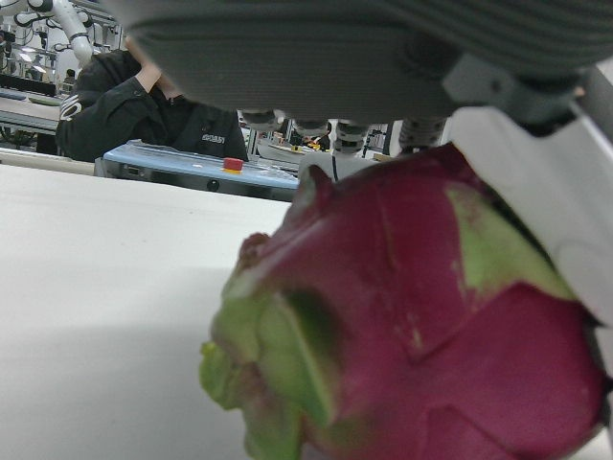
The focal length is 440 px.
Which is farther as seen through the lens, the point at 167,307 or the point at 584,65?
the point at 167,307

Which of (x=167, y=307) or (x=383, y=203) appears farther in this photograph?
(x=167, y=307)

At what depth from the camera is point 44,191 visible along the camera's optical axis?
397 mm

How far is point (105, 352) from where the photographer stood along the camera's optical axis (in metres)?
0.177

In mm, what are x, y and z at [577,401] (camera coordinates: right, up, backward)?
(47, -30, -77)

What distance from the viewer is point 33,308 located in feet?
0.651

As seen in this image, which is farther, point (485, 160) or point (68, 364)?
point (68, 364)

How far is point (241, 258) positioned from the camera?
0.102 meters

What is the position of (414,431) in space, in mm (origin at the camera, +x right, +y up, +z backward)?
(18, -35, -77)

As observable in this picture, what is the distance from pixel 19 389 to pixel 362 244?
0.133 metres

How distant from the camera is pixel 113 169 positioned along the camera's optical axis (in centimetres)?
58.3

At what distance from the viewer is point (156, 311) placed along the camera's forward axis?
0.219 meters

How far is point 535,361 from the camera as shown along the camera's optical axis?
76 mm

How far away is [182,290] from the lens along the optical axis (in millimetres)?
251

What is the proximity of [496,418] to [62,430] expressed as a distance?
12.4 cm

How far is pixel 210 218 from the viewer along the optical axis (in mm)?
428

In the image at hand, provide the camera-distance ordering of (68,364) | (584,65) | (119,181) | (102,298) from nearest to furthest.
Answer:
(584,65) → (68,364) → (102,298) → (119,181)

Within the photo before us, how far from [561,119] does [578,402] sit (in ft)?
0.159

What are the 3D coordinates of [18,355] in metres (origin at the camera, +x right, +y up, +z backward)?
(-0.107, -0.047, -0.164)

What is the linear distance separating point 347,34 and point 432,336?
0.171 feet

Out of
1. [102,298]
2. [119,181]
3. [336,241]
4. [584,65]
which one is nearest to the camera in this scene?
[584,65]

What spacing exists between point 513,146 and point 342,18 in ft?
0.113
